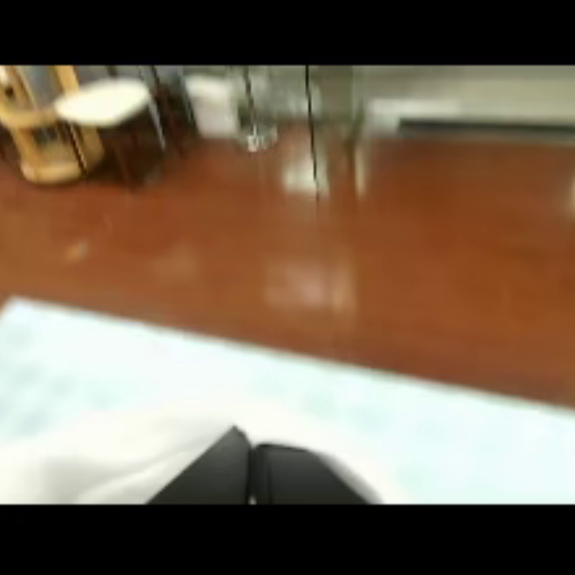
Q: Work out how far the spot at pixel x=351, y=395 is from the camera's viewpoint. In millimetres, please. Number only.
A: 838
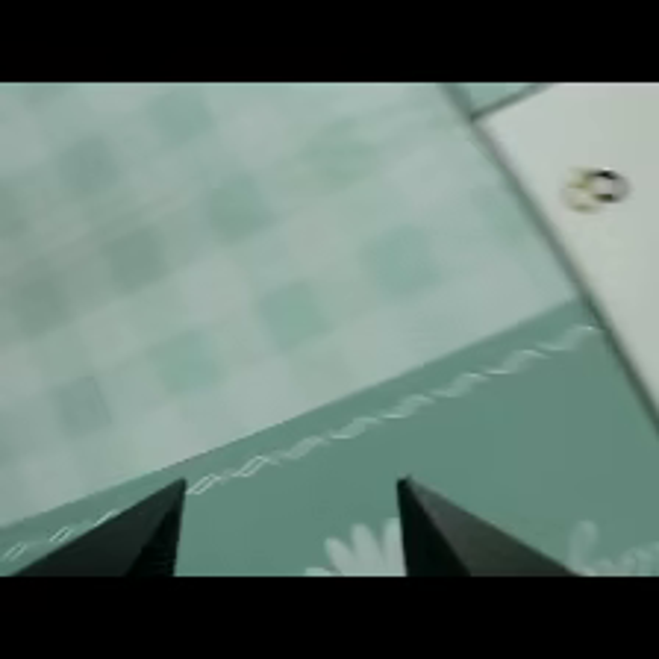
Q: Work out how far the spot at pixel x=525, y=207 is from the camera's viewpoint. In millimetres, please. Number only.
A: 411
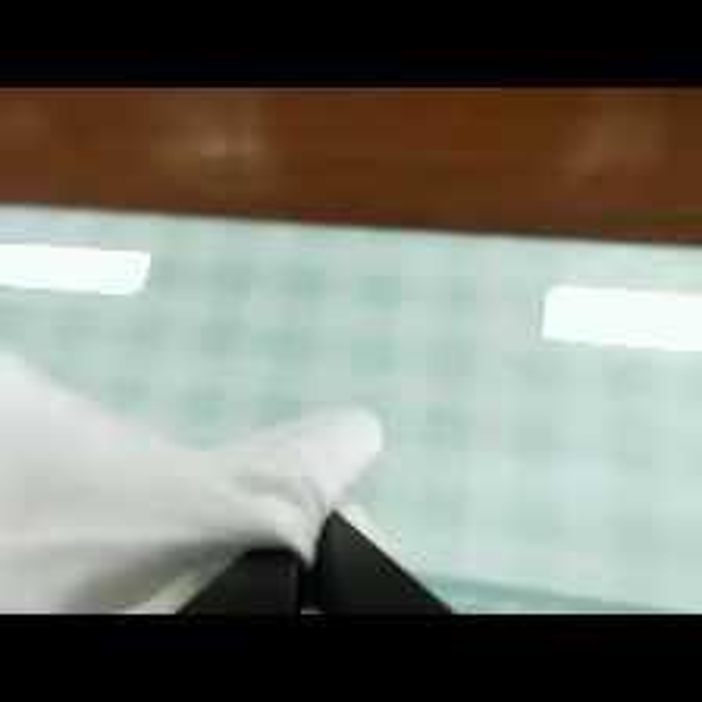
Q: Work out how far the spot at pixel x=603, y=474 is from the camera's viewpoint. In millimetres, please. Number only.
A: 610
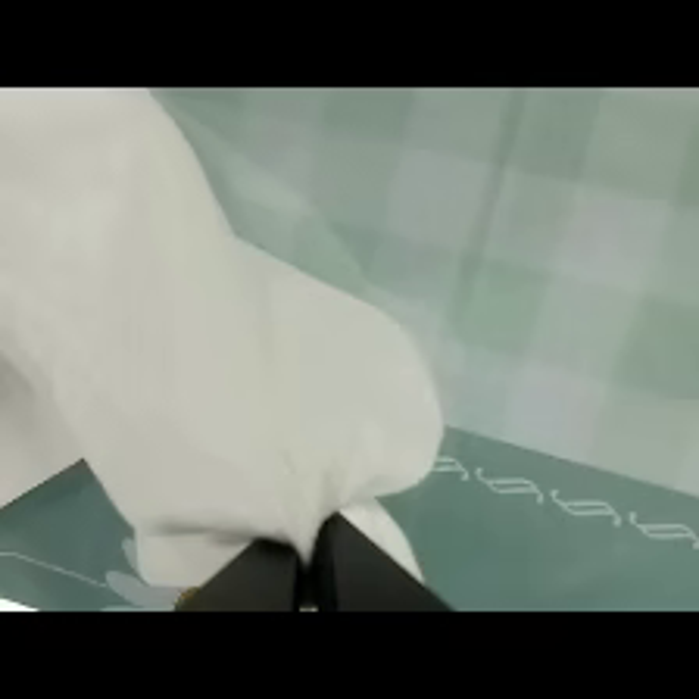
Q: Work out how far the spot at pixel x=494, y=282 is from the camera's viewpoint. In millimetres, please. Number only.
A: 328
